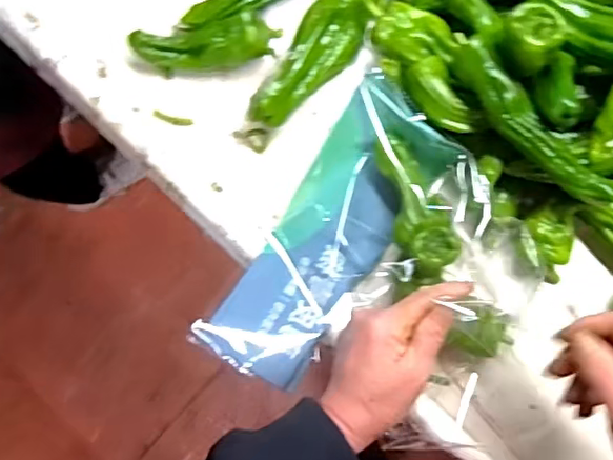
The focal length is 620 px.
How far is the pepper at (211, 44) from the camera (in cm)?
52.7
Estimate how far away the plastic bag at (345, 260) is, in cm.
49.8
